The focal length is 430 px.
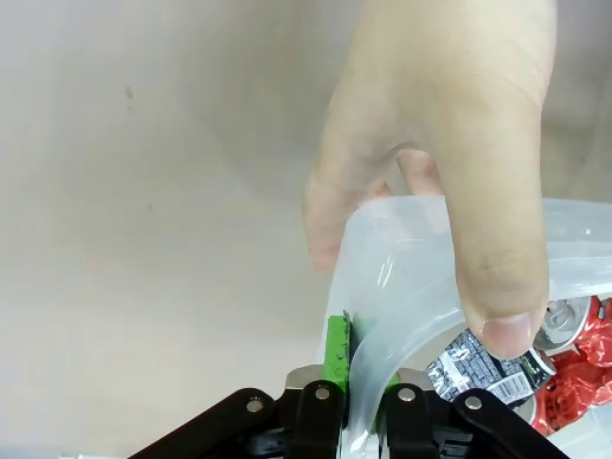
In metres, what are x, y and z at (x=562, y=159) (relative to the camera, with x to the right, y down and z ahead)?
(0.247, -0.070, 0.361)

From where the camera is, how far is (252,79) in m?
0.30

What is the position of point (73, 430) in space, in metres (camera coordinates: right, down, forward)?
(-0.285, 0.238, 0.427)

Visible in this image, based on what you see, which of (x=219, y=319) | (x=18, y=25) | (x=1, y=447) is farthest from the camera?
(x=1, y=447)

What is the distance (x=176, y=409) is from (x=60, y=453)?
0.21 meters

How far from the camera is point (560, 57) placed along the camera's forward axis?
0.31 m

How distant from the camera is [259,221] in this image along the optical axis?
347 mm

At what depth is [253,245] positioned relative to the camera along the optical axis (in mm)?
356

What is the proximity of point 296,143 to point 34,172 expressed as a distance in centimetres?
21.5

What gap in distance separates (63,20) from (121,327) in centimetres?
27.1

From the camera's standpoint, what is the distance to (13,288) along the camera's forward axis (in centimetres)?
33.8

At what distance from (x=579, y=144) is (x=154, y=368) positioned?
1.567 ft

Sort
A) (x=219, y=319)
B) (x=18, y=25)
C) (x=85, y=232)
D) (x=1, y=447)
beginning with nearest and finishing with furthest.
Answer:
1. (x=18, y=25)
2. (x=85, y=232)
3. (x=219, y=319)
4. (x=1, y=447)

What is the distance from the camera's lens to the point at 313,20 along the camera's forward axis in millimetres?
284

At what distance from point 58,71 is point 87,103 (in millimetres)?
35

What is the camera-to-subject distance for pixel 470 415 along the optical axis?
9.7cm

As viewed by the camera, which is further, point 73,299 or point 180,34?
point 73,299

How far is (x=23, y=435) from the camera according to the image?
0.42 metres

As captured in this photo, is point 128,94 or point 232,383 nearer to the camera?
point 128,94

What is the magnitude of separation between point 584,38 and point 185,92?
0.35 meters

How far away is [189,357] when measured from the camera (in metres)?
0.40

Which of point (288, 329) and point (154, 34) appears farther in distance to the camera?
point (288, 329)

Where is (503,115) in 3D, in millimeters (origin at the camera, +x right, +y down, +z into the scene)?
(50, -29, 98)
